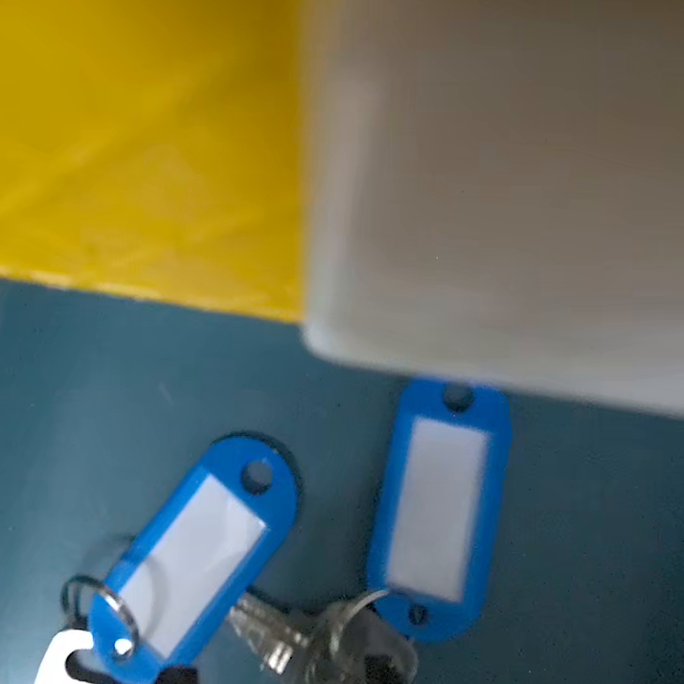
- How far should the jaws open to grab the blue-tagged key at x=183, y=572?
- About 2.2 centimeters.
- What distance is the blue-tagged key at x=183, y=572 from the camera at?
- The depth is 12.7 centimeters.
